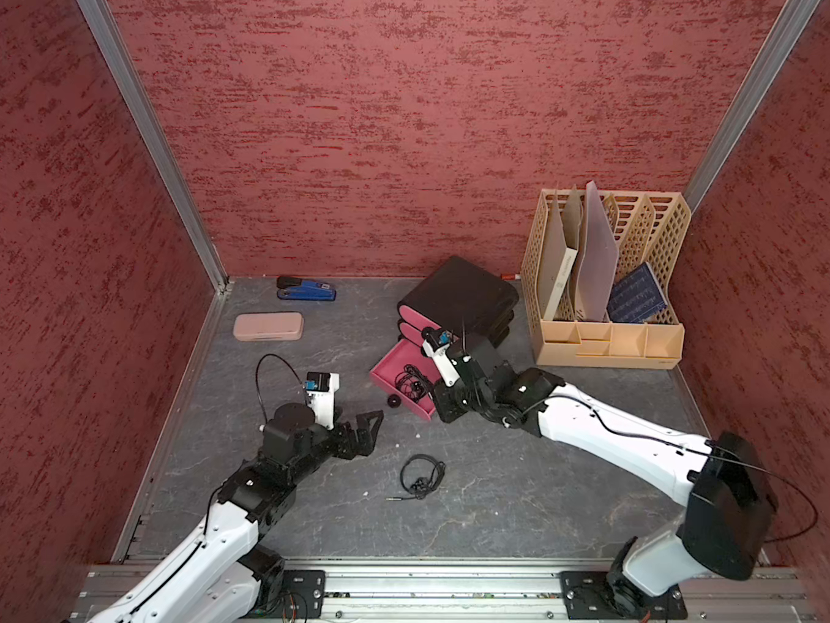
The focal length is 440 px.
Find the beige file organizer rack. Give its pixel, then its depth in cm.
(598, 271), 103.3 cm
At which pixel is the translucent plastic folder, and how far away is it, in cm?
(600, 253), 101.3 cm
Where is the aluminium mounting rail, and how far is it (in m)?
(370, 596), 0.768 m
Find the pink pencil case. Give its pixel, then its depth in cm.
(248, 326), 110.8 cm
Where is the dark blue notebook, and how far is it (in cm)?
(638, 295), 103.4 cm
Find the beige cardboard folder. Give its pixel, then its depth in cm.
(557, 265), 91.2 cm
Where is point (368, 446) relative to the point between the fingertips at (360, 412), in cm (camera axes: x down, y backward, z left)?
3.6, 9.2, -2.4
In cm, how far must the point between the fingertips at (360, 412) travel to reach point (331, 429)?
10.4
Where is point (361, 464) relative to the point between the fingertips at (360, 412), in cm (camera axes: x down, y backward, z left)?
12.4, -8.7, 0.9
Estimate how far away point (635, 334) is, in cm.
103.6
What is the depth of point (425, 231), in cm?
114.6
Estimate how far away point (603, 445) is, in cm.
51.5
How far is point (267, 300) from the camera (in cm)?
119.1
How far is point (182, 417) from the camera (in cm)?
99.1
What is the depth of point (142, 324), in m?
0.910
